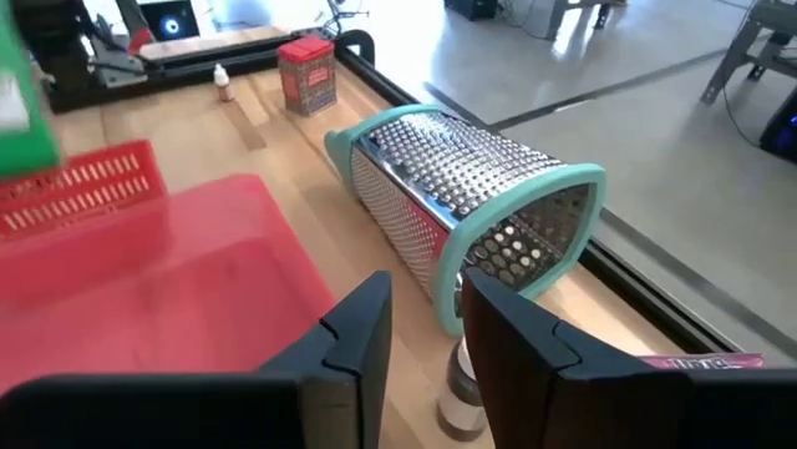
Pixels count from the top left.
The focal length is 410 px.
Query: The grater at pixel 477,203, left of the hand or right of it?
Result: right
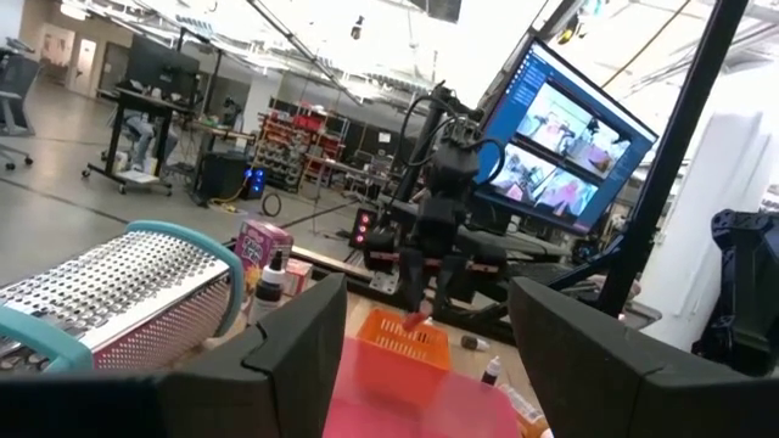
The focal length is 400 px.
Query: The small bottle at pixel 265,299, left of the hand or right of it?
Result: left
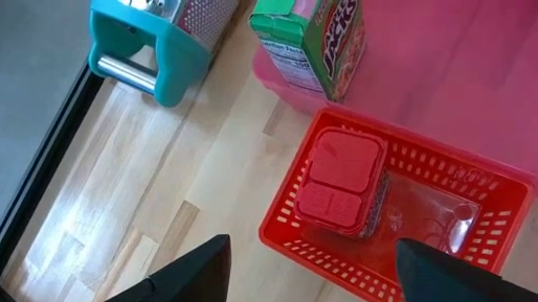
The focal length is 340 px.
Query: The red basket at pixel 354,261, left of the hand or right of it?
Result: right
